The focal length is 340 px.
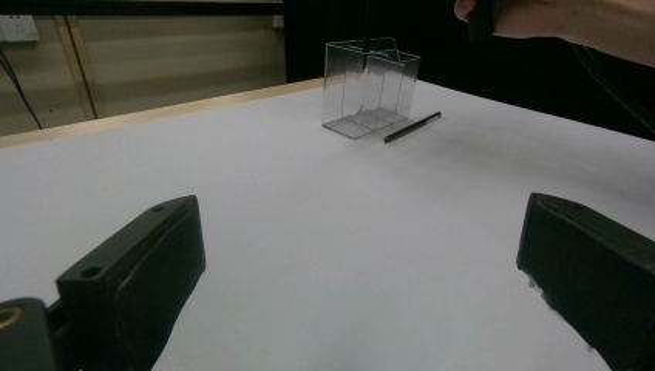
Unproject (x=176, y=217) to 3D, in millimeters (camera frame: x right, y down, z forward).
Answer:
(-36, 7, 79)

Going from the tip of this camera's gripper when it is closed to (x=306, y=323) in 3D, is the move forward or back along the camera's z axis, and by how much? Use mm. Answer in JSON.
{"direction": "forward", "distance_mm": 74}

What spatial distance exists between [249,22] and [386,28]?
88.9 cm

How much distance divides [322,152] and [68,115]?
1339mm

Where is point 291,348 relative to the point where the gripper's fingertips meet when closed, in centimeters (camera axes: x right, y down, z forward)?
(-2.9, 7.8, 6.1)

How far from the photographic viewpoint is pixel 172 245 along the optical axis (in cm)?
7.5

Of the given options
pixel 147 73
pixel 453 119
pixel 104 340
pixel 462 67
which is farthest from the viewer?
pixel 147 73

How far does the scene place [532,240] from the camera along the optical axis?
8.8 centimetres

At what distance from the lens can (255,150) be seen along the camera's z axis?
1.190 feet

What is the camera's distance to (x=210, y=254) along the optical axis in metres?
0.227

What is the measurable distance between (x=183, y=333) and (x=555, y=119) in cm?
59.6

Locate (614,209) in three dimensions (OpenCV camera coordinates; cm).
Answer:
(27.3, 2.2, 31.8)

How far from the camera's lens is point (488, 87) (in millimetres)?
876

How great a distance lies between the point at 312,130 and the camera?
16.70 inches

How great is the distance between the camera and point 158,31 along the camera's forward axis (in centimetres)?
136.4

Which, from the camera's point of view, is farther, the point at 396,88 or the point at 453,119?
the point at 453,119

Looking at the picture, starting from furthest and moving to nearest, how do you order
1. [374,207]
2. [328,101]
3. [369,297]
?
[328,101] > [374,207] > [369,297]

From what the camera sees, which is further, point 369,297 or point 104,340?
point 369,297

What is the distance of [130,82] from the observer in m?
1.369

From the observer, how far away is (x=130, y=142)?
355 mm

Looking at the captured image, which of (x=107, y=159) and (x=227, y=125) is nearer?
(x=107, y=159)

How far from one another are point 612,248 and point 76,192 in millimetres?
336

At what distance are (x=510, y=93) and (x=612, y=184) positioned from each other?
0.553 m

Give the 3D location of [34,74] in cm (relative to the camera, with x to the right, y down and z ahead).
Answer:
(-100.3, -38.0, 114.0)

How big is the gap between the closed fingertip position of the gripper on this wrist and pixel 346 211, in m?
0.169

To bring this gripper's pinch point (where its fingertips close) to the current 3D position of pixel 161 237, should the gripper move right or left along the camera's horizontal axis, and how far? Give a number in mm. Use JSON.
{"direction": "left", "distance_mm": 45}

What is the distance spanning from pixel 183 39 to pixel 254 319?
5.127 ft
